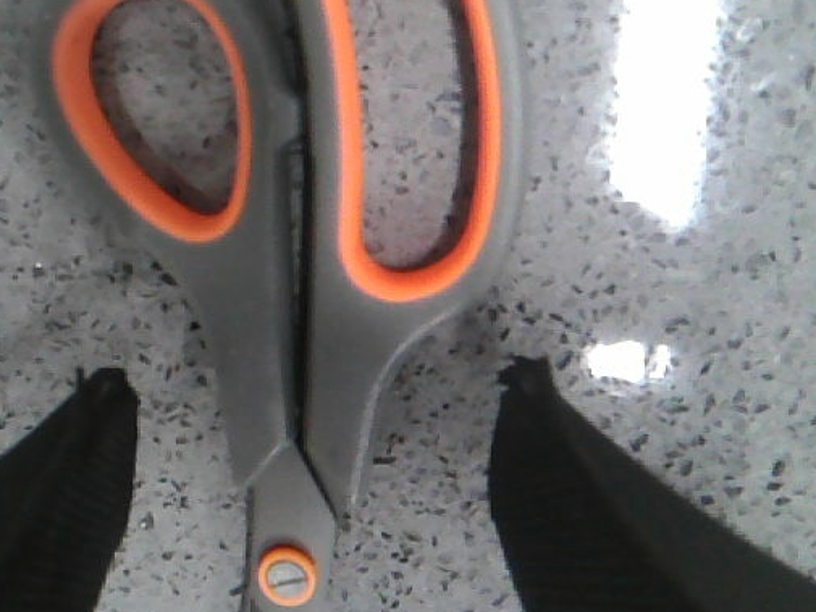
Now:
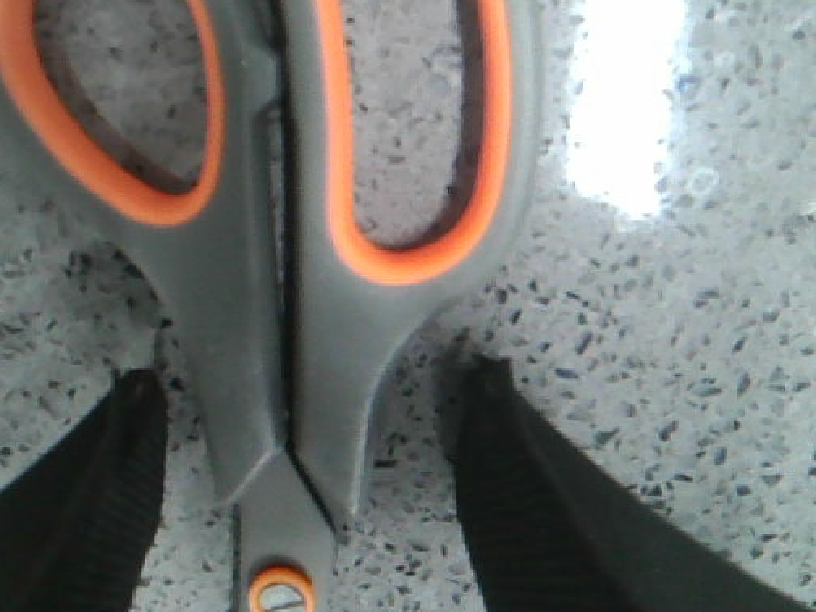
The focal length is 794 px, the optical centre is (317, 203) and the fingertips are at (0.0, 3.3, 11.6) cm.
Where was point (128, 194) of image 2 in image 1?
[165, 212]
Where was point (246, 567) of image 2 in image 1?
[257, 546]
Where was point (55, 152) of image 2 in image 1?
[103, 172]
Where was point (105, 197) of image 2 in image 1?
[144, 214]
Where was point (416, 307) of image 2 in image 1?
[413, 323]
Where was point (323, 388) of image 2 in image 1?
[329, 390]
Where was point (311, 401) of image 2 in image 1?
[318, 401]
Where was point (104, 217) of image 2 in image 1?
[142, 231]
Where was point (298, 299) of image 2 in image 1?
[310, 310]
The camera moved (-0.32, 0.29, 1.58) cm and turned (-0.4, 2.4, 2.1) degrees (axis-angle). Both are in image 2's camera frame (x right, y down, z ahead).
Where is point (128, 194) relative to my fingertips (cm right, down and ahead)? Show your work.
In image 1: (165, 212)
Lens distortion: small
Corrected for the turn = (165, 212) rotated by (0.4, -2.4, -2.1) degrees = (131, 213)
Disparity in y = 213 - 194 = 19 px
Pixels from centre = 213 - 203 = 10 px
Depth = (focal length * move down - pixels from centre * move ahead) / disparity = (794 * 0.29 - 10 * 1.58) / 19 = (230.26 - 15.8) / 19 = 214.46 / 19 = 11.3 cm
Right of the camera = (x - centre x) * depth / focal length = (128 - 317) * 11.3 / 794 = -2.7 cm
Down from the camera = (y - centre y) * depth / focal length = (194 - 203) * 11.3 / 794 = -0.1 cm
Offset = (right, down, depth) - fingertips = (-2.7, -0.1, 11.3) - (0.0, 3.3, 11.6) = (-2.7, -3.4, -0.3) cm
Between the fingers? no
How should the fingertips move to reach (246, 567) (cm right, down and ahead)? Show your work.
In image 1: (257, 546)
Lens distortion: small
Corrected for the turn = (257, 546) rotated by (0.4, -2.4, -2.1) degrees = (236, 543)
Disparity in y = 543 - 567 = -24 px
Pixels from centre = 543 - 203 = 340 px
Depth = (focal length * move down - pixels from centre * move ahead) / disparity = (794 * 0.29 - 340 * 1.58) / (-24) = (230.26 - 537.2) / (-24) = -306.94 / (-24) = 12.8 cm
Right of the camera = (x - centre x) * depth / focal length = (246 - 317) * 12.8 / 794 = -1.1 cm
Down from the camera = (y - centre y) * depth / focal length = (567 - 203) * 12.8 / 794 = 5.9 cm
Offset = (right, down, depth) - fingertips = (-1.1, 5.9, 12.8) - (0.0, 3.3, 11.6) = (-1.1, 2.6, 1.2) cm
Between the fingers? no
